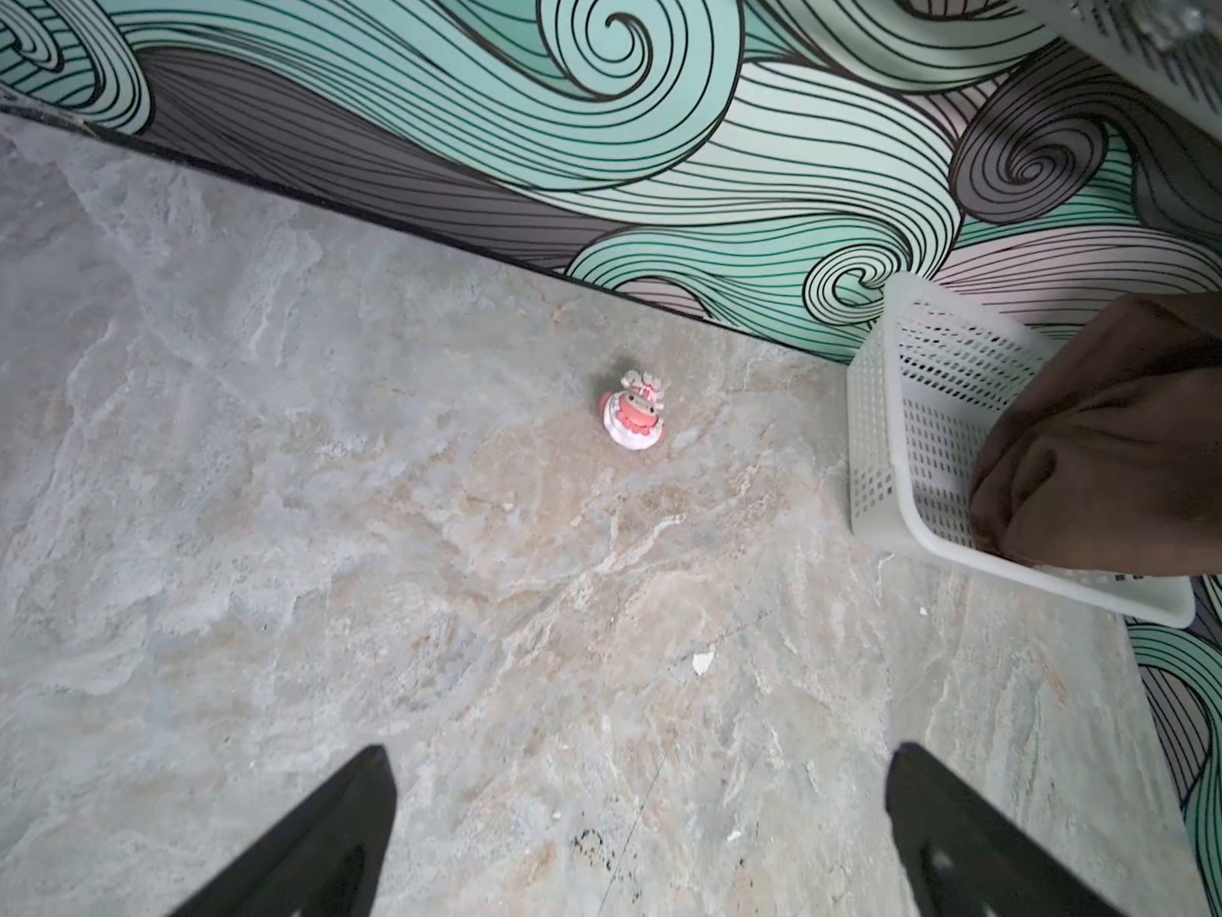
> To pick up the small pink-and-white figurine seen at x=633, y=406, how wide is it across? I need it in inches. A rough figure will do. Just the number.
2
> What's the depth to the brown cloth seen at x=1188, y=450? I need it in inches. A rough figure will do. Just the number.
16
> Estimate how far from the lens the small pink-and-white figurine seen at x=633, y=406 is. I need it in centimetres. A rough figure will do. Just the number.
42
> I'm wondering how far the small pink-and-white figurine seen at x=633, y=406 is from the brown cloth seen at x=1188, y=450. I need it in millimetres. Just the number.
437
